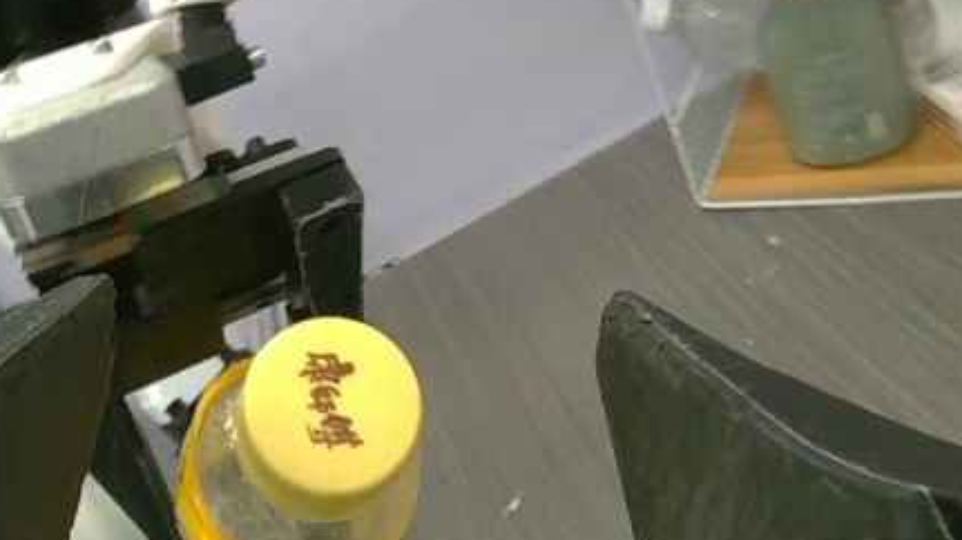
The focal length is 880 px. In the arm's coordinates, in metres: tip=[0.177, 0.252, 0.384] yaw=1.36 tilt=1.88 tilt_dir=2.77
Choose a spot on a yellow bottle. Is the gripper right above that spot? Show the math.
Yellow bottle: pixel (297, 494)
Spot straight below the gripper: (352, 305)
Gap right in the picture ≈ -0.015 m
Gap up in the picture ≈ -0.027 m
Picture right, in the arm's axes = (cos(yaw), sin(yaw)) = (cos(1.36), sin(1.36)) = (0.209, 0.978)
Picture up, in the arm's axes = (-sin(yaw), cos(yaw)) = (-0.978, 0.209)
Move = gap right × picture right + gap up × picture up = -0.015 × (0.209, 0.978) + (-0.027) × (-0.978, 0.209) = (0.023, -0.020) m
Target = tip + move = (0.177, 0.252) + (0.023, -0.020) = (0.200, 0.232) m
Length of the move = √(0.023² + (-0.020)²) = 0.030 m
Lined up (within 0.02 m)? 0.030 ≥ 0.02, so no
